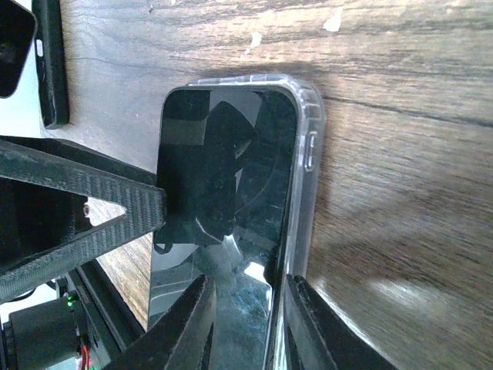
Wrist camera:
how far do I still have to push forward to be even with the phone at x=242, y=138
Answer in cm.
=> Approx. 2.9 centimetres
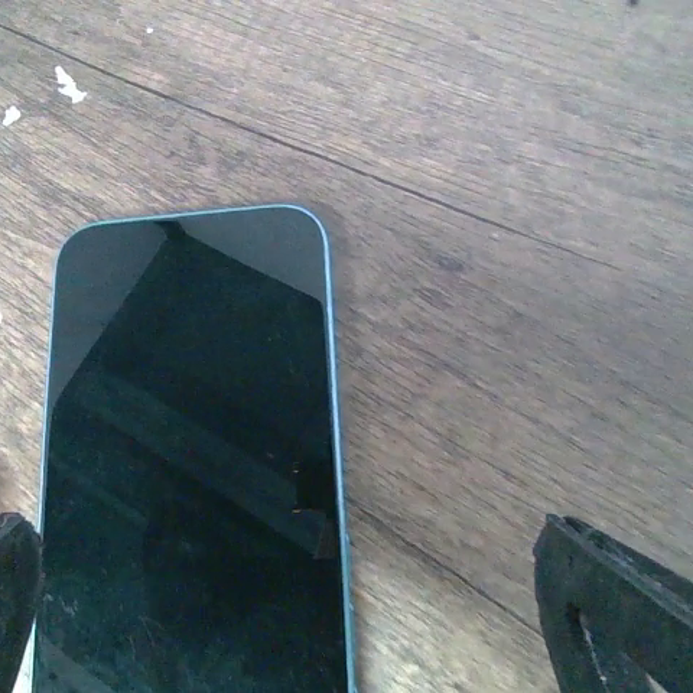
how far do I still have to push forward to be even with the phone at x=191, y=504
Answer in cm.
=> Approx. 2.8 centimetres
